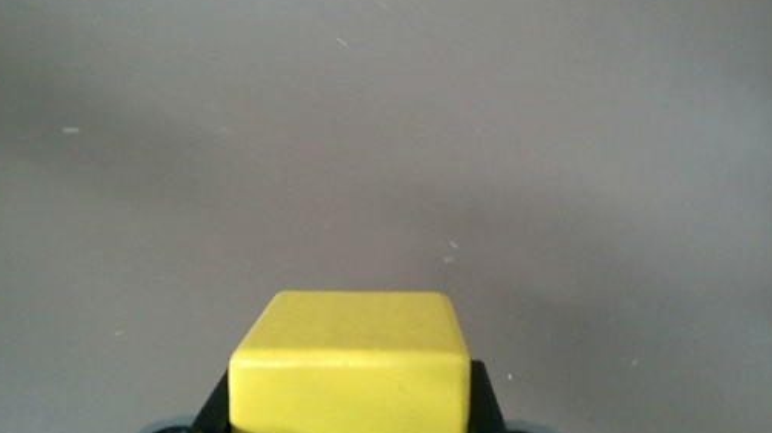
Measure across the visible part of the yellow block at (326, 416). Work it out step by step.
True size: about 4.9 cm
Edges: (231, 416), (466, 416)
Size in the image = 466 - 231 = 235 px
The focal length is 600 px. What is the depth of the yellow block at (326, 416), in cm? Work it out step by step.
Distance = focal length * true size / size in the image = 600 * 4.9 / 235 = 12.5 cm
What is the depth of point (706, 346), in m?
0.398
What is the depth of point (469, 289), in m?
0.397
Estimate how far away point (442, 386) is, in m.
0.123
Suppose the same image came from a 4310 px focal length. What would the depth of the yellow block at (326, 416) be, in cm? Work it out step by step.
Distance = focal length * true size / size in the image = 4310 * 4.9 / 235 = 89.9 cm
